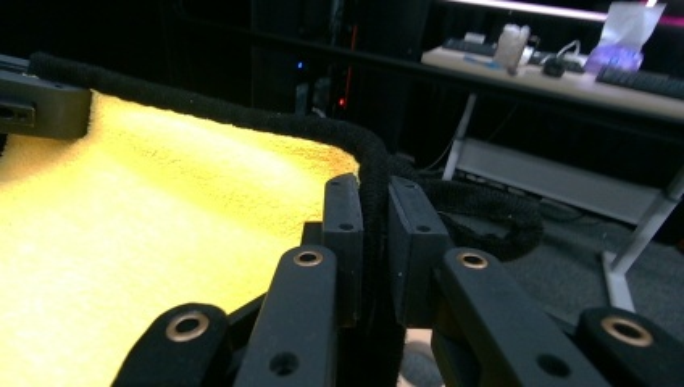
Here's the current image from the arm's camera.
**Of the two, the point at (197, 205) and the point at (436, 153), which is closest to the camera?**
The point at (197, 205)

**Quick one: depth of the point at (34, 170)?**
About 145 mm

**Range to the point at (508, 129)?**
About 1630 mm

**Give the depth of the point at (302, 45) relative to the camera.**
About 1032 mm

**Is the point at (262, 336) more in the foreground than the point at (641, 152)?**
Yep

